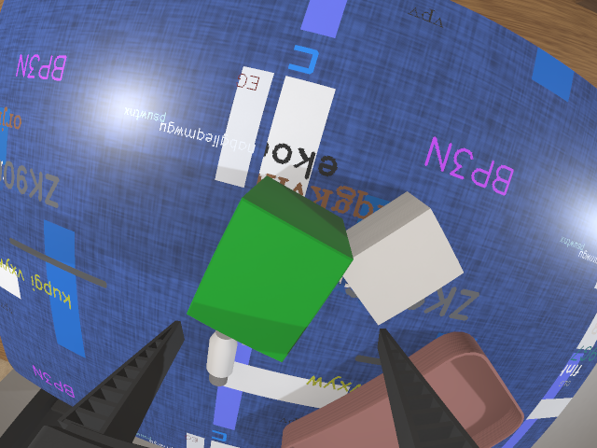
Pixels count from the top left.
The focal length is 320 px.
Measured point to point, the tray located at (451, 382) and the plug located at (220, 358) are 0.171 m apart.
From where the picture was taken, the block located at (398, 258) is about 0.142 m away.
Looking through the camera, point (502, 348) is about 0.202 m away.
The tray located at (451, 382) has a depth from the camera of 0.209 m.
